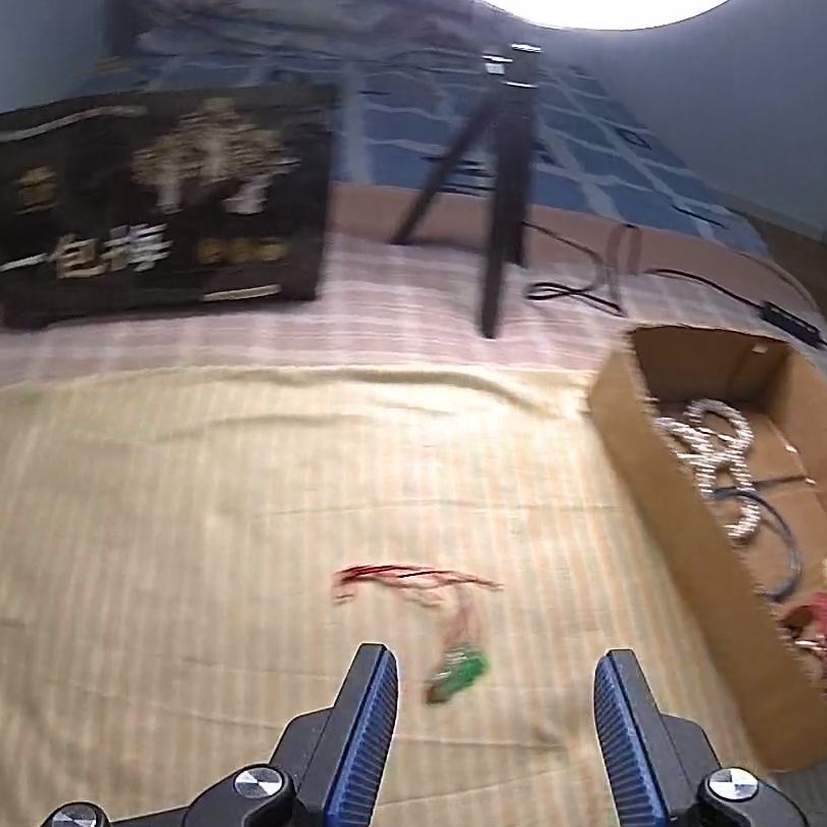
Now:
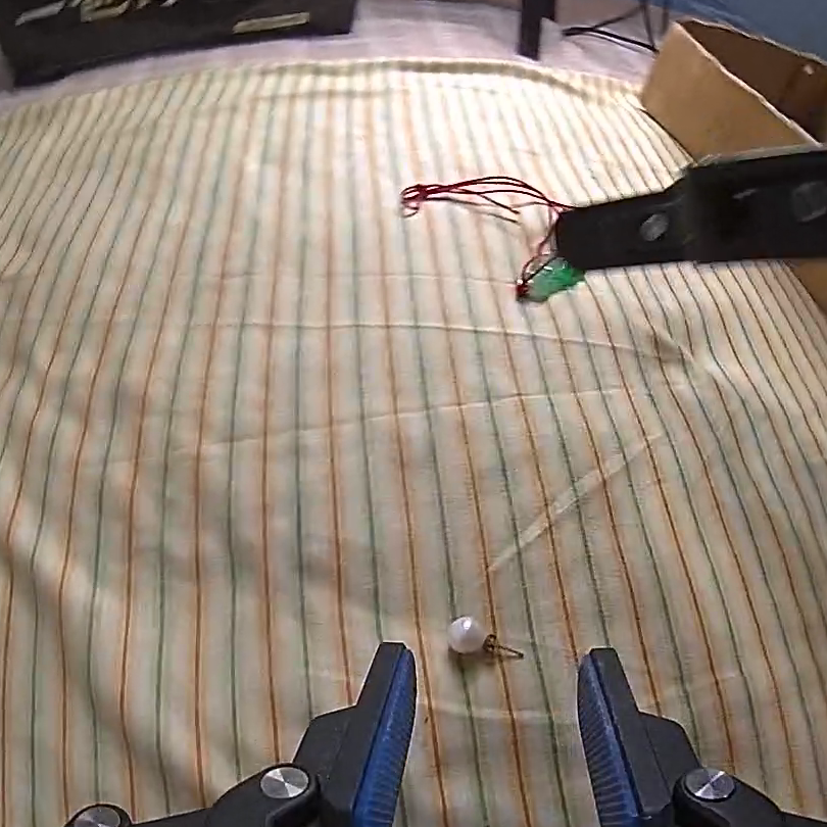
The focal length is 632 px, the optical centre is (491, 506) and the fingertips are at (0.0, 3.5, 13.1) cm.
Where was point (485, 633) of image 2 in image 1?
out of view
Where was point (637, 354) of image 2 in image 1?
[521, 748]
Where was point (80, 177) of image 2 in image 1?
[64, 501]
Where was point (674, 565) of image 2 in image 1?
out of view
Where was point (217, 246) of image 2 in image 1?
[183, 625]
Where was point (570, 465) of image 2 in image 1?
out of view
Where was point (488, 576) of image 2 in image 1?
out of view
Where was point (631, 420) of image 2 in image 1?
[505, 813]
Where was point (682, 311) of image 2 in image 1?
[569, 695]
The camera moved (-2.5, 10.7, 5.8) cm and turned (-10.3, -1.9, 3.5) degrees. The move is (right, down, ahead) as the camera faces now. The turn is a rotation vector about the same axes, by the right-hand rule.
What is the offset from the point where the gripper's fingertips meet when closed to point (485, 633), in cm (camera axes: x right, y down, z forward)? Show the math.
Match in image 1: out of view, so can't triangulate
Depth ≈ 15.3 cm
Right of the camera = (x − centre x) × depth ÷ focal length = (485 − 491) × 15.3 ÷ 632 = -0.1 cm
Down from the camera = (y − centre y) × depth ÷ focal length = (633 − 506) × 15.3 ÷ 632 = 3.1 cm
From the fingertips = (right, down, depth) − fingertips = (-0.1, 3.1, 15.3) − (0.0, 3.5, 13.1) = (-0.1, -0.4, 2.2) cm
Between the fingers? no
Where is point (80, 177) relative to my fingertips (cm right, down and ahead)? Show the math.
Match in image 1: (64, 501)
Lens distortion: too large to triangulate
Depth ≈ 20.3 cm
Right of the camera ≈ -17.9 cm
Down from the camera ≈ -14.3 cm
From the fingertips = (right, down, depth) − fingertips = (-17.9, -14.3, 20.3) − (0.0, 3.5, 13.1) = (-17.9, -17.8, 7.2) cm
Between the fingers? no
